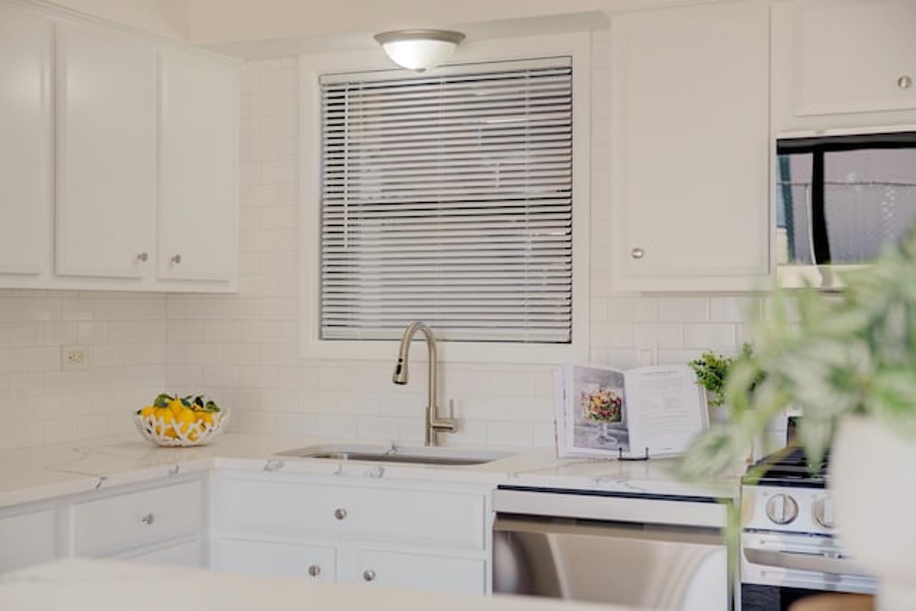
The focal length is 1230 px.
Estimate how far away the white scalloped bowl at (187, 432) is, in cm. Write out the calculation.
Opposite edges: (134, 423), (227, 421)
Real size ~ 30.6 cm
Size in the image = sqrt((227 - 134)**2 + (423 - 421)**2) = 93 px
Depth = focal length * real size / size in the image = 1230 * 30.6 / 93 = 404.7 cm
